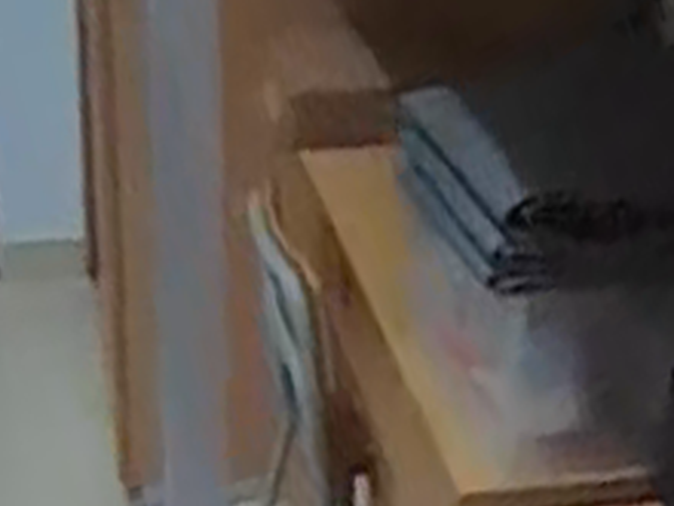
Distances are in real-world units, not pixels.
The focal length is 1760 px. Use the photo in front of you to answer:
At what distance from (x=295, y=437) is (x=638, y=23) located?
90.9cm

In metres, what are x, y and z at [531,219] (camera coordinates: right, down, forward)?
(0.151, -0.026, 1.359)

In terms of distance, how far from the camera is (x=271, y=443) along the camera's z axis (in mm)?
2152

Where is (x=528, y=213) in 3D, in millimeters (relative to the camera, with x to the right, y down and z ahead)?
(148, -31, 1357)

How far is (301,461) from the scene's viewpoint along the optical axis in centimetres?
209.6

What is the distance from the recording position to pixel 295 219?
78.34 inches

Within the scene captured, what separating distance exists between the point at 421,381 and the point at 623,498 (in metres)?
0.219

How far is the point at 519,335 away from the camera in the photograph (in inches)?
57.08

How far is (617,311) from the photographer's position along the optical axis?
1451 millimetres

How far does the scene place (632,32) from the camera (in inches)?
51.54

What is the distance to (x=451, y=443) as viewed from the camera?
1508mm

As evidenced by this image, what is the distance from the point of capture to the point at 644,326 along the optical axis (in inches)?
57.76

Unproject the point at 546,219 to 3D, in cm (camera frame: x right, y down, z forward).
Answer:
(16.4, -2.6, 136.6)

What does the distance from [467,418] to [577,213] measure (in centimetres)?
22.2

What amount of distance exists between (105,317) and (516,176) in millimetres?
1191

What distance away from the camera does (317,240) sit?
1.982 meters
